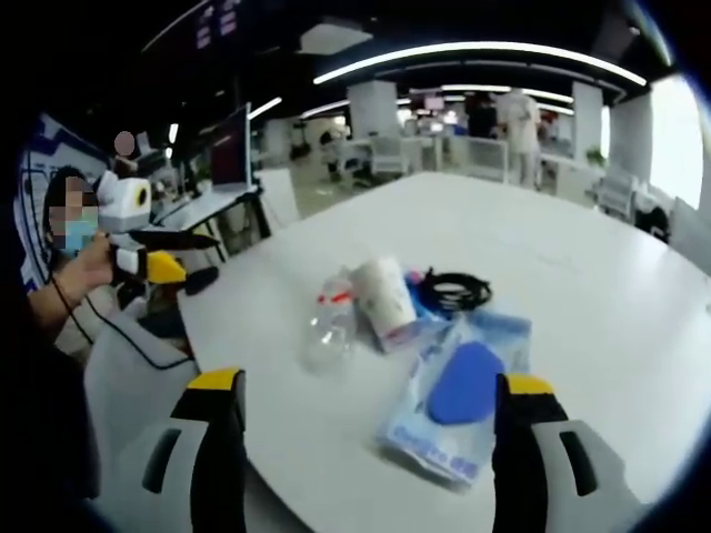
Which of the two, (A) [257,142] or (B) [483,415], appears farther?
(A) [257,142]

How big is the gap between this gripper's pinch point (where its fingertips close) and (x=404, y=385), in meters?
0.136

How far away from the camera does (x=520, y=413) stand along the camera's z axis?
0.204 feet

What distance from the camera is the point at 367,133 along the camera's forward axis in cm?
475.8

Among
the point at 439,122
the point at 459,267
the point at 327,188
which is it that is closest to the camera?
the point at 459,267

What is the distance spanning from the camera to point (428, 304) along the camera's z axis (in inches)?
13.21

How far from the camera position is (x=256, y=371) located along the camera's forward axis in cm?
26.9

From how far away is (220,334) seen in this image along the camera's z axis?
1.080 ft

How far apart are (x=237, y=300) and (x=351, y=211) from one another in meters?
0.444

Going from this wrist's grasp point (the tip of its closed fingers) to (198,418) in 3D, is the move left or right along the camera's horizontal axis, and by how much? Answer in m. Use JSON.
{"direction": "left", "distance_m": 0.072}

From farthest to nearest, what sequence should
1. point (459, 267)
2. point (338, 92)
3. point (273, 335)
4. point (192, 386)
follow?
point (338, 92) → point (459, 267) → point (273, 335) → point (192, 386)

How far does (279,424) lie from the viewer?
0.207 m

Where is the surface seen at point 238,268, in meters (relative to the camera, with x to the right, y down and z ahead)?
(-0.309, -0.008, 0.506)

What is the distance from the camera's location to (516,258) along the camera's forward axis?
0.412 meters

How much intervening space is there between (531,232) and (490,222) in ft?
0.386

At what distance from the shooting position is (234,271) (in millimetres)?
494

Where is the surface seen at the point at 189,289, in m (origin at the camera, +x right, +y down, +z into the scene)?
(-0.411, 0.041, 0.432)

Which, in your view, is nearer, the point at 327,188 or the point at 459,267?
the point at 459,267

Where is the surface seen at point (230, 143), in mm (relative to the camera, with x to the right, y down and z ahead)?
(-404, -378, 537)

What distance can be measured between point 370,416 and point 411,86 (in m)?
5.978

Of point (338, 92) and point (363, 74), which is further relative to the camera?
point (338, 92)

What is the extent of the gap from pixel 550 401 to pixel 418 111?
3779mm

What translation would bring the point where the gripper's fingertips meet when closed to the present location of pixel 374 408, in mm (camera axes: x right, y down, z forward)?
(-3, 90, 93)

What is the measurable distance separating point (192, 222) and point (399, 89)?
225.47 inches

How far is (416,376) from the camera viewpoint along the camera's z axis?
0.237 m

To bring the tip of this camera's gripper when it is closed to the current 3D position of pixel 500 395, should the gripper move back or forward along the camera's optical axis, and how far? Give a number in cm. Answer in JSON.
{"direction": "back", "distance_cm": 4.6}

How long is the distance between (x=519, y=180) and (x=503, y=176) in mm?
531
